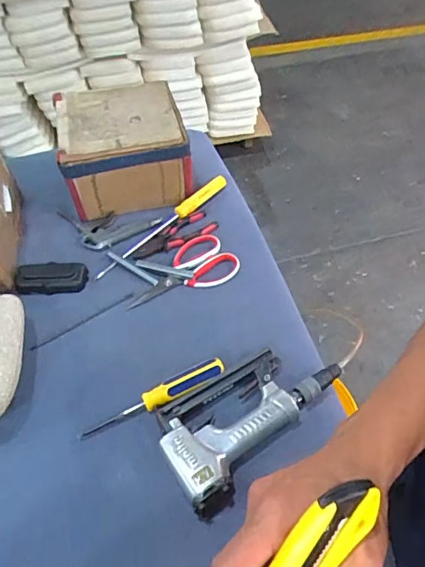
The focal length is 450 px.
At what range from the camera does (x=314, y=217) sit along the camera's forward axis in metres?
1.866

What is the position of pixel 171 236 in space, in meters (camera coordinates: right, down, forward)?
(-0.070, -0.080, 0.774)

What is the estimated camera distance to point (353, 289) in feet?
5.347

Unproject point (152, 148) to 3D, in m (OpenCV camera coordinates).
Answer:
(-0.097, -0.218, 0.736)

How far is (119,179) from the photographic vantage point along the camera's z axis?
2.492ft

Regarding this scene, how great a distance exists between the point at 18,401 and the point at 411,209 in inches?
67.19

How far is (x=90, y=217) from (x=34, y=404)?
36.2 centimetres

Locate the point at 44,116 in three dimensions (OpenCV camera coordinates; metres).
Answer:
(-0.699, -0.696, 1.895)

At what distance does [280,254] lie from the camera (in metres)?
1.735

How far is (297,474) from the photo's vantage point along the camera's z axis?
29.0 centimetres

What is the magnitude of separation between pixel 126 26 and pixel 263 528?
1.637 meters

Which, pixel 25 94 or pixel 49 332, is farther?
pixel 25 94

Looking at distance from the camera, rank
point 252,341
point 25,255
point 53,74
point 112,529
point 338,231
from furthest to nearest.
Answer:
point 338,231 > point 53,74 > point 25,255 > point 252,341 > point 112,529

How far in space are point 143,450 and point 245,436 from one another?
0.408 feet

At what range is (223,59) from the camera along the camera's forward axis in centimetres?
174.8

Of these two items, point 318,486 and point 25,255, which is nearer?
point 318,486

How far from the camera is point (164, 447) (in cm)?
52.9

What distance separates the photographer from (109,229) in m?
0.789

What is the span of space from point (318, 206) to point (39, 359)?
4.916 feet

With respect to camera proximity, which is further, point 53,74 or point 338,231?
point 338,231

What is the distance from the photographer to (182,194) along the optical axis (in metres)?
0.827

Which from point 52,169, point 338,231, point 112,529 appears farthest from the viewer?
point 338,231

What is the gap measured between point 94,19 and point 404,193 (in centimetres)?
134.8
